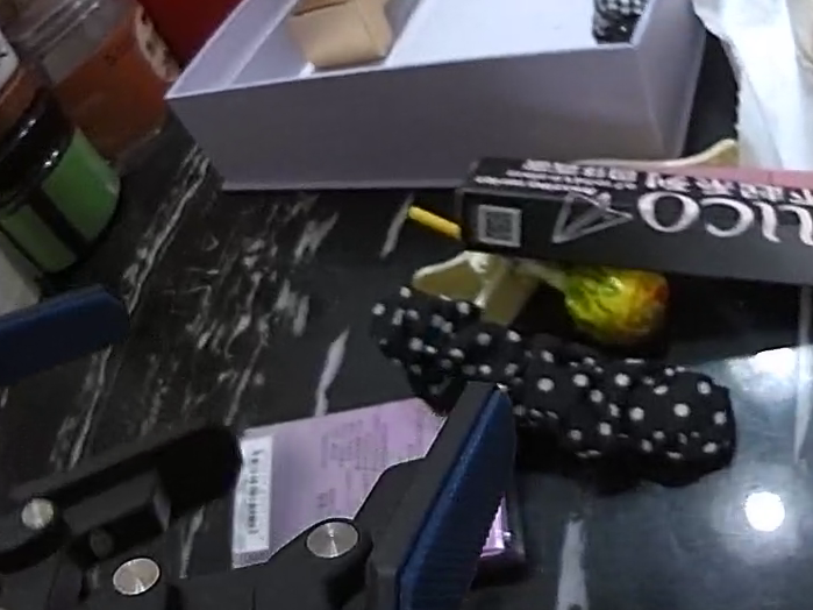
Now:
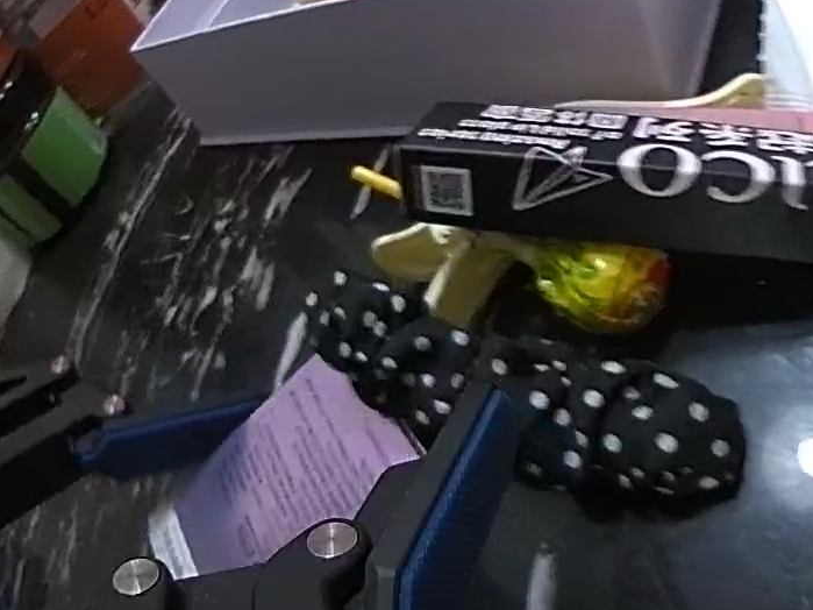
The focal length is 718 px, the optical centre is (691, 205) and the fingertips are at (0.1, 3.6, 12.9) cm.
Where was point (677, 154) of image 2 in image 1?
[681, 200]
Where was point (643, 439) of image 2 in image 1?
[663, 409]
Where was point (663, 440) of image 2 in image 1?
[679, 408]
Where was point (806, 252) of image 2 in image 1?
[778, 274]
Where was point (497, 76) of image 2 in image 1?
[510, 139]
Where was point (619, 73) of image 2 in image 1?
[622, 139]
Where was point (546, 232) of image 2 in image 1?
[574, 261]
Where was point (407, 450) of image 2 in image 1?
[425, 445]
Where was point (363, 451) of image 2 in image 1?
[405, 439]
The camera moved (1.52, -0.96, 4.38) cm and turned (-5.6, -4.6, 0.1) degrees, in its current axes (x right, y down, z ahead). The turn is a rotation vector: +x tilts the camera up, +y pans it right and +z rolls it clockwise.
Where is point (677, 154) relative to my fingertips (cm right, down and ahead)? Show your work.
Same point in image 1: (681, 200)
Lens distortion: small
With the camera's turn undone = (681, 200) rotated by (5.6, 4.6, -0.1) degrees = (739, 129)
Disparity in x = 739 - 677 = 62 px
Pixels from centre = 739 - 691 = 48 px
Depth = (focal length · move right - pixels from centre · move ahead) / disparity = (718 · 1.52 - 48 · 4.38) / 62 = (1091.36 - 210.24) / 62 = 881.12 / 62 = 14.2 cm
Right of the camera = (x - centre x) · depth / focal length = (677 - 691) · 14.2 / 718 = -0.3 cm
Down from the camera = (y - centre y) · depth / focal length = (154 - 205) · 14.2 / 718 = -1.0 cm
Offset = (right, down, depth) - fingertips = (-0.3, -1.0, 14.2) - (0.1, 3.6, 12.9) = (-0.4, -4.6, 1.3) cm
Would closing now pinch that exact spot? no
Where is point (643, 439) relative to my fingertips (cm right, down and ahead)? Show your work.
Same point in image 1: (663, 409)
Lens distortion: small
With the camera's turn undone = (663, 409) rotated by (5.6, 4.6, -0.1) degrees = (721, 335)
Disparity in y = 335 - 439 = -104 px
Pixels from centre = 335 - 205 = 130 px
Depth = (focal length · move down - pixels from centre · move ahead) / disparity = (718 · (-0.96) - 130 · 4.38) / (-104) = (-689.28 - 569.4) / (-104) = -1258.68 / (-104) = 12.1 cm
Right of the camera ≈ -0.8 cm
Down from the camera ≈ 4.1 cm
Offset = (right, down, depth) - fingertips = (-0.8, 4.1, 12.1) - (0.1, 3.6, 12.9) = (-0.9, 0.5, -0.8) cm
Would closing now pinch that exact spot? yes
